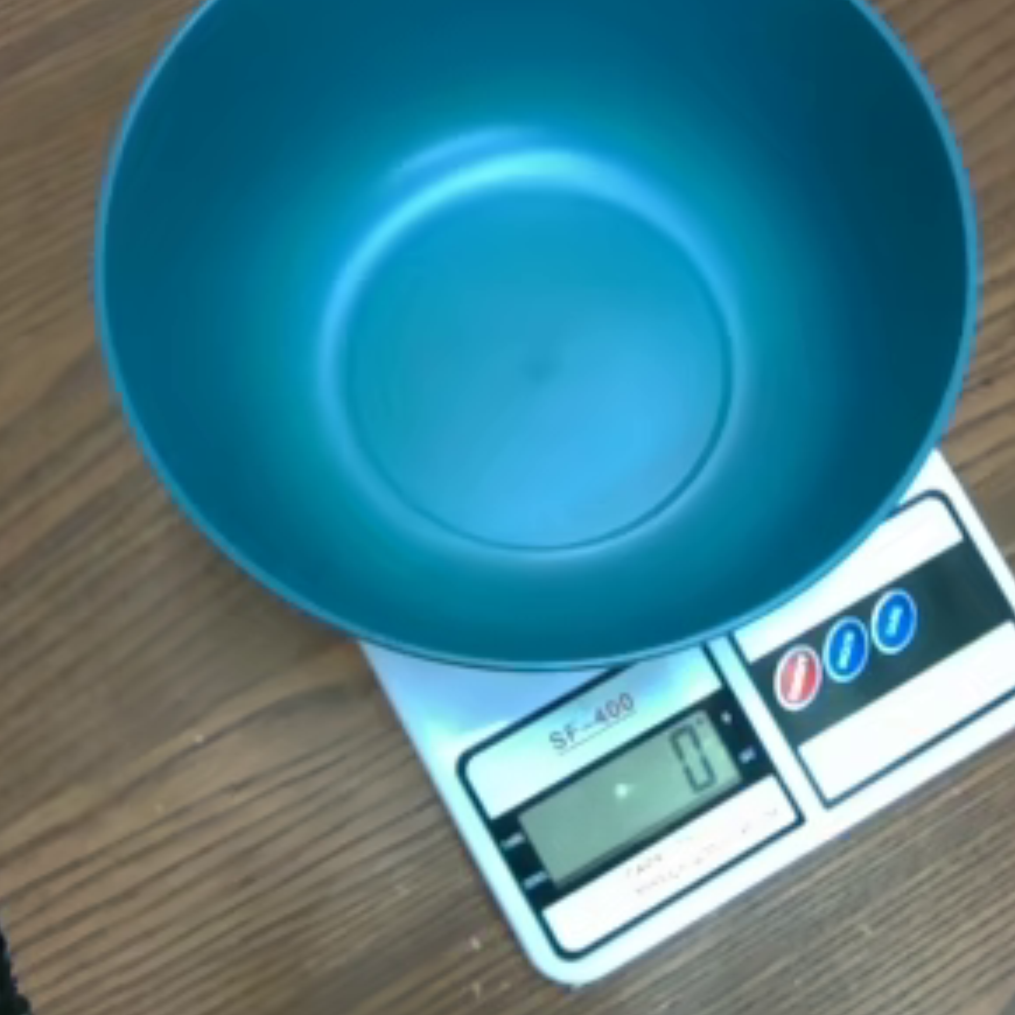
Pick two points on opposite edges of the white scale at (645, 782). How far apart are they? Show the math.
Physical span: about 15.1 cm
Edges: (460, 826), (992, 544)
Apparent span = sqrt((992 - 460)^2 + (826 - 544)^2) = 602 px
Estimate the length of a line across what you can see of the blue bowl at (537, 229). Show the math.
Physical span: about 16.6 cm
Edges: (99, 306), (974, 306)
Apparent span = 974 - 99 = 875 px
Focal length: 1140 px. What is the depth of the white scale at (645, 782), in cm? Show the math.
Distance from the camera = focal length * physical span / apparent span = 1140 * 15.1 / 602 = 28.6 cm
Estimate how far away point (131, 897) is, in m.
0.28
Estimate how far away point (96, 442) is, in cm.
31.0
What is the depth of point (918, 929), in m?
0.29
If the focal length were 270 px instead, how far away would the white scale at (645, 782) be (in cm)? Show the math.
Distance from the camera = focal length * physical span / apparent span = 270 * 15.1 / 602 = 6.8 cm
